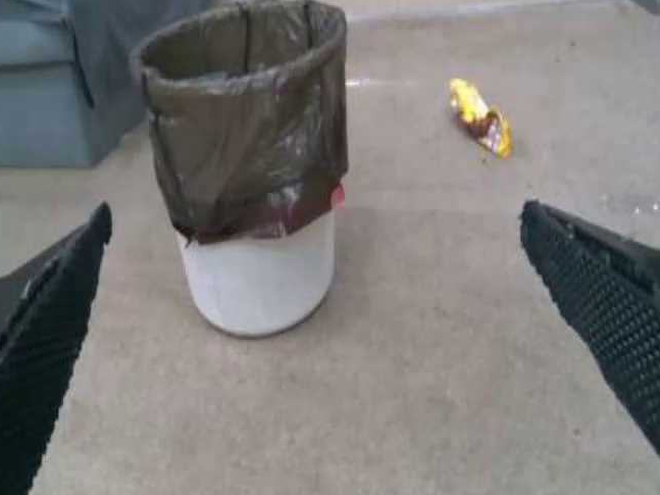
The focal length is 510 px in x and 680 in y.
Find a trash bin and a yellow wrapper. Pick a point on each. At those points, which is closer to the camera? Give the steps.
Trash bin: pixel (242, 82), depth ≈ 47.7 cm
Yellow wrapper: pixel (484, 120), depth ≈ 91.6 cm
Compare the depths: 47.7 < 91.6
Answer: trash bin
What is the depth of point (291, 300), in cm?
59.2
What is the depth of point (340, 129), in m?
0.554
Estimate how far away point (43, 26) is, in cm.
88.4
